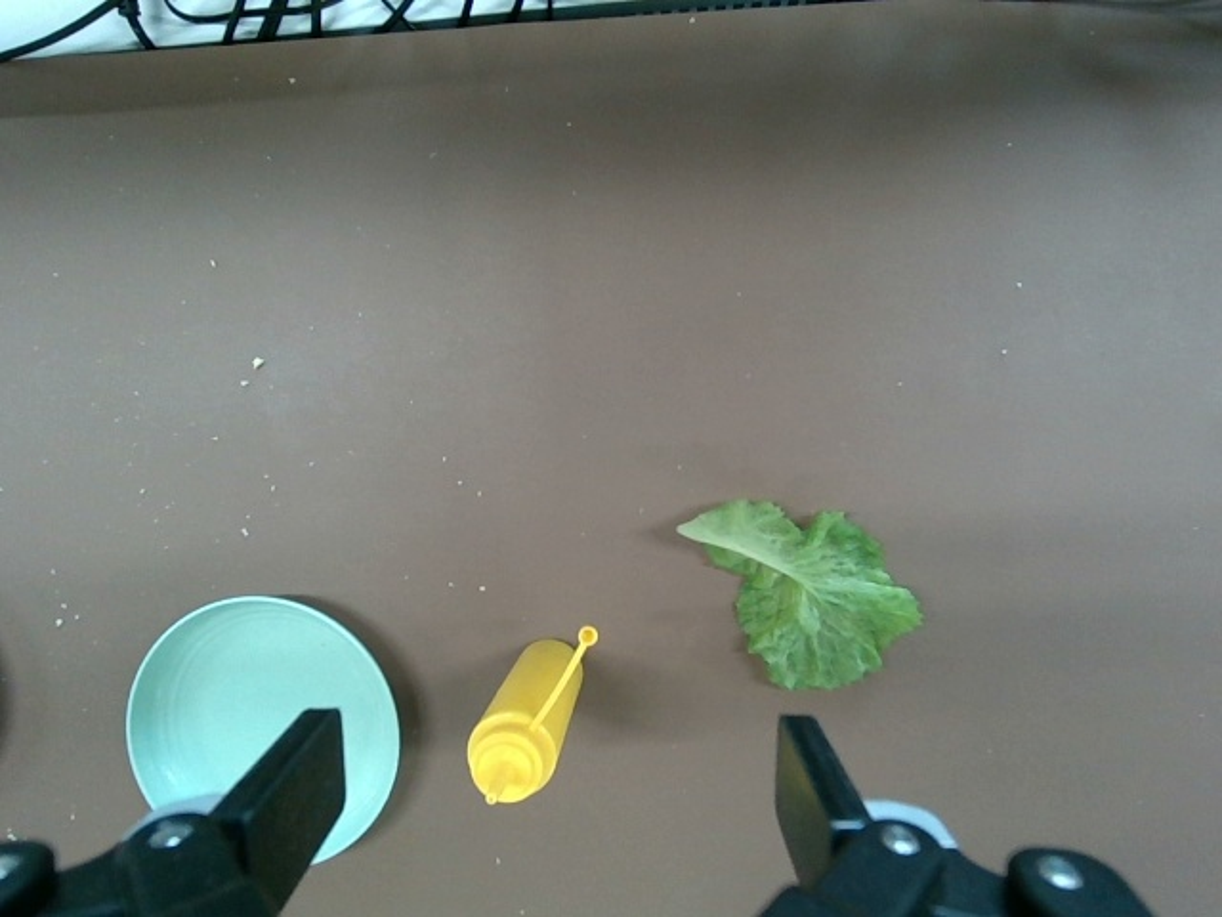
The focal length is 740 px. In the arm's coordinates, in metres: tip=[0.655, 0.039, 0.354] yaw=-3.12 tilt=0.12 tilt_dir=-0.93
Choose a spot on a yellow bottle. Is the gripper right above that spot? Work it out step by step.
Yellow bottle: at (516, 744)
Spot straight below the gripper: (631, 536)
Offset right in the picture ≈ -0.054 m
Offset up in the picture ≈ -0.088 m
Picture right, in the arm's axes = (cos(yaw), sin(yaw)) = (cos(-3.12), sin(-3.12)) = (-1.000, -0.022)
Picture up, in the arm's axes = (-sin(yaw), cos(yaw)) = (0.022, -1.000)
Move = offset right · picture right + offset up · picture up = -0.054 · (-1.000, -0.022) + (-0.088) · (0.022, -1.000) = (0.052, 0.089) m
Goal = tip + move = (0.655, 0.039) + (0.052, 0.089) = (0.707, 0.128) m
Distance to move = √(0.052² + 0.089²) = 0.103 m
Lined up (within 0.02 m)? 0.103 ≥ 0.02, so no
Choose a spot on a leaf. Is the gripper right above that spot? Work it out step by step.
Leaf: at (821, 606)
Spot straight below the gripper: (631, 536)
Offset right in the picture ≈ 0.127 m
Offset up in the picture ≈ -0.046 m
Picture right, in the arm's axes = (cos(yaw), sin(yaw)) = (cos(-3.12), sin(-3.12)) = (-1.000, -0.022)
Picture up, in the arm's axes = (-sin(yaw), cos(yaw)) = (0.022, -1.000)
Move = offset right · picture right + offset up · picture up = 0.127 · (-1.000, -0.022) + (-0.046) · (0.022, -1.000) = (-0.128, 0.043) m
Goal = tip + move = (0.655, 0.039) + (-0.128, 0.043) = (0.527, 0.082) m
Distance to move = √((-0.128)² + 0.043²) = 0.135 m
Lined up (within 0.02 m)? 0.135 ≥ 0.02, so no
